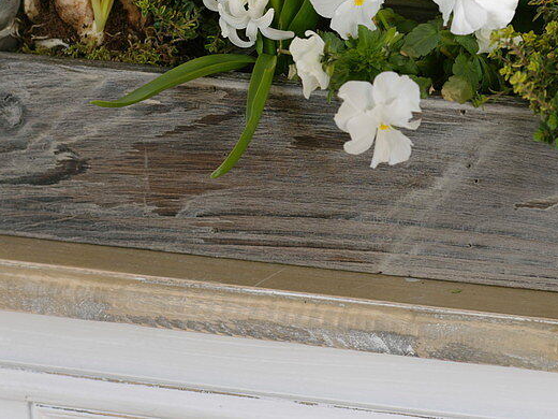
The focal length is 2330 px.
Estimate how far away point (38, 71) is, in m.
1.18
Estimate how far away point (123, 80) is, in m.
1.17
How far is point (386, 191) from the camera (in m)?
1.15
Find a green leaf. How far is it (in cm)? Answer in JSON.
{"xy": [180, 77], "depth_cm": 113.9}
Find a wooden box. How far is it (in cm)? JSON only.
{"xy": [425, 198], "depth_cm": 113.9}
